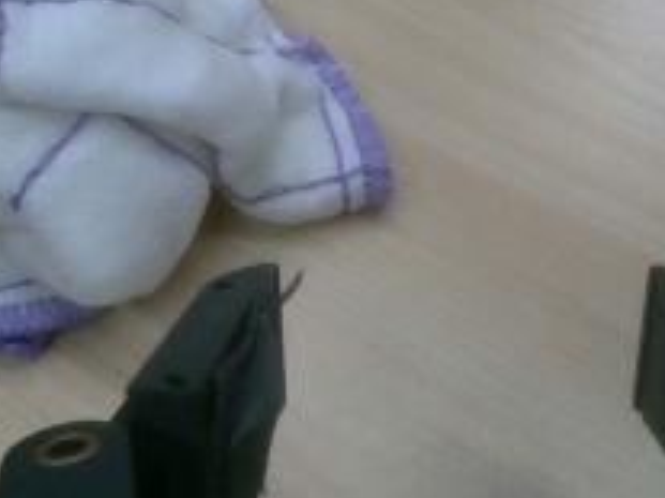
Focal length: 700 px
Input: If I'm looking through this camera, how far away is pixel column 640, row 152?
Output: The depth is 6.9 in.
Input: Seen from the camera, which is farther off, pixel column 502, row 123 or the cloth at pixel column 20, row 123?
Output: I'd go with pixel column 502, row 123.
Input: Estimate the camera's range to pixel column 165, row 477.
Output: Around 2.7 in.
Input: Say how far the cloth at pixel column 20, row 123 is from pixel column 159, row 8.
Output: Roughly 1.5 in in a straight line.
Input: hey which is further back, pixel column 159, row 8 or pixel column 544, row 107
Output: Pixel column 544, row 107 is further.
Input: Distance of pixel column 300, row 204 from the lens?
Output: Somewhere near 6.4 in.
